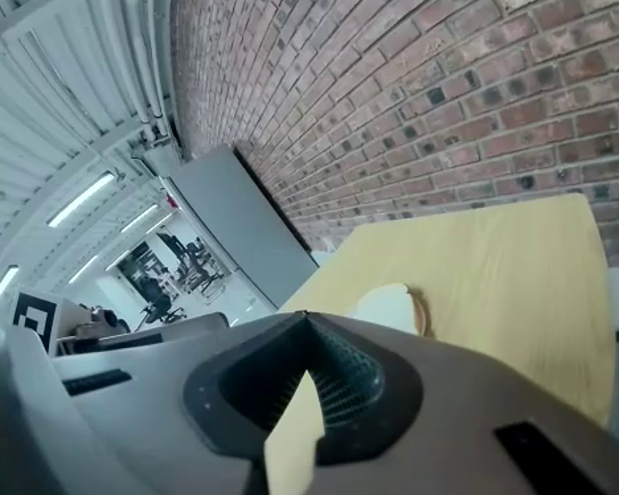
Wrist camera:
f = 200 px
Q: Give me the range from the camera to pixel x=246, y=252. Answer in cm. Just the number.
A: 154
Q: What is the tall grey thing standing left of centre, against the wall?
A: A grey cabinet
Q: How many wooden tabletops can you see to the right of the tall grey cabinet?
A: Just one
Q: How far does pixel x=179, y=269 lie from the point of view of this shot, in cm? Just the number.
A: 425
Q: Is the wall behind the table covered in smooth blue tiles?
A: No, the wall is made of reddish-brown bricks.
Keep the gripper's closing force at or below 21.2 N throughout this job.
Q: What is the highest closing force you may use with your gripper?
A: I may use a closing force of up to 21.2 N.
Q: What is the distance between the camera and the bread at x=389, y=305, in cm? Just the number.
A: 33
